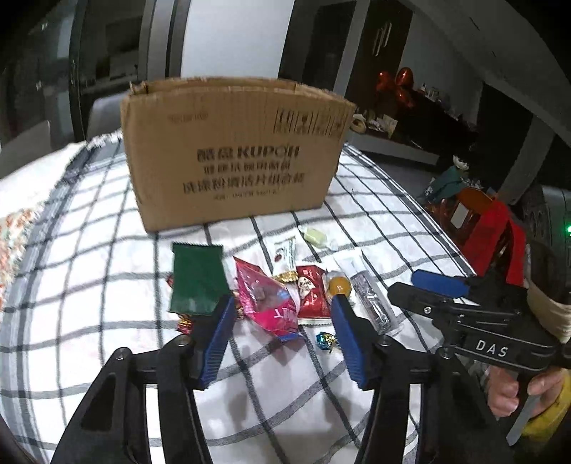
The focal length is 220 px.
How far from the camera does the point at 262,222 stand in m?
0.263

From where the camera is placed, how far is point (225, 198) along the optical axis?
0.225m

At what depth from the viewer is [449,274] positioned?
0.262m

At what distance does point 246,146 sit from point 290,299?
14.0cm

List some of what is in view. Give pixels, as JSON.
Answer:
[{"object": "red chair", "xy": [489, 232]}]

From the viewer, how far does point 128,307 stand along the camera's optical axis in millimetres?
156

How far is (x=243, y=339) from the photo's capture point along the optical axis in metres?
0.164

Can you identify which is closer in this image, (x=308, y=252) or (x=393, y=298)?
(x=393, y=298)

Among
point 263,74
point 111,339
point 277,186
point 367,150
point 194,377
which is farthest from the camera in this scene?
point 367,150

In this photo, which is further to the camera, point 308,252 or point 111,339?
point 308,252

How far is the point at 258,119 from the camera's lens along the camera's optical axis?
17.2 cm

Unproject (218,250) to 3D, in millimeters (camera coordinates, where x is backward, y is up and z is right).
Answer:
(-206, -7, -63)

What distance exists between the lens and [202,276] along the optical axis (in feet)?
0.549

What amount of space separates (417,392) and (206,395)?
0.186m

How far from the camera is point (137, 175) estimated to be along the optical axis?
0.525 feet

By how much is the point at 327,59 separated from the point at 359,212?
2.962m

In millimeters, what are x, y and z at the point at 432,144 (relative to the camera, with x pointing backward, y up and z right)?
(-2580, 1532, 2326)

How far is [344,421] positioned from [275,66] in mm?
1511
